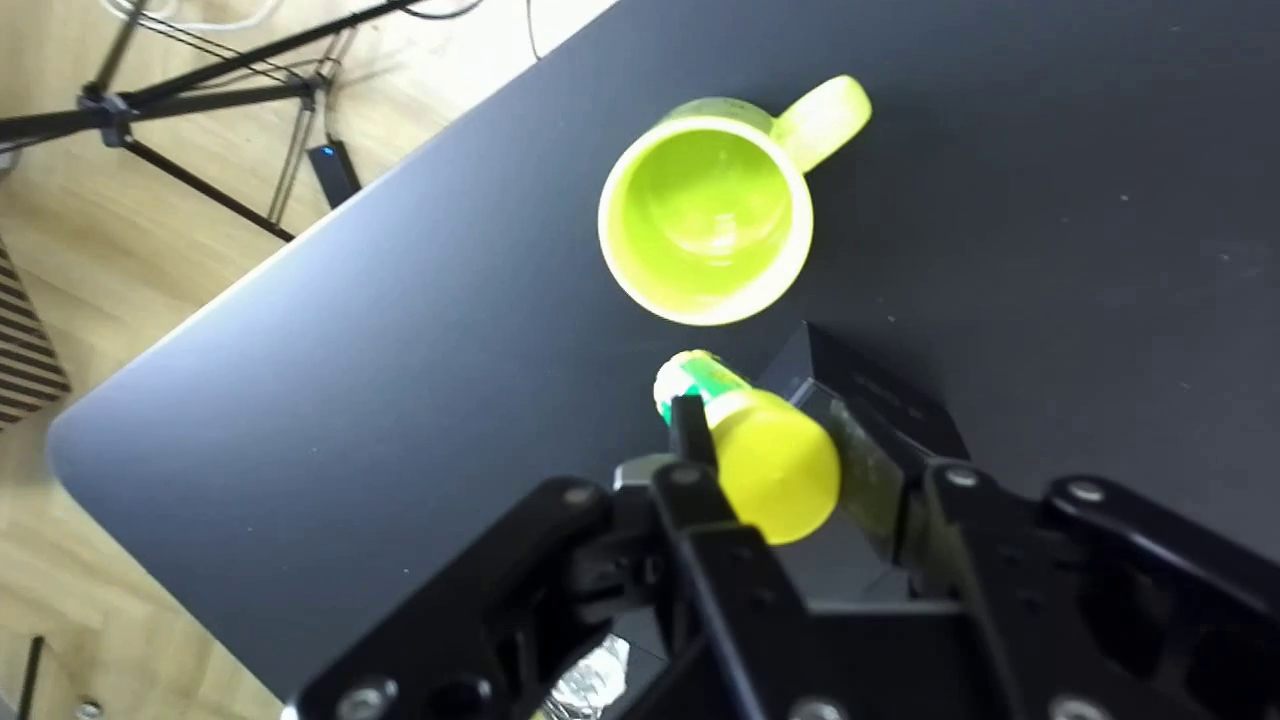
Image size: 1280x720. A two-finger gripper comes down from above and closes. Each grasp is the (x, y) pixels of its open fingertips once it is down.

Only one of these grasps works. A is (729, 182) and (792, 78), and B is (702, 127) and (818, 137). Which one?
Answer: A

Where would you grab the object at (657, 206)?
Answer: [[683, 91], [814, 256]]

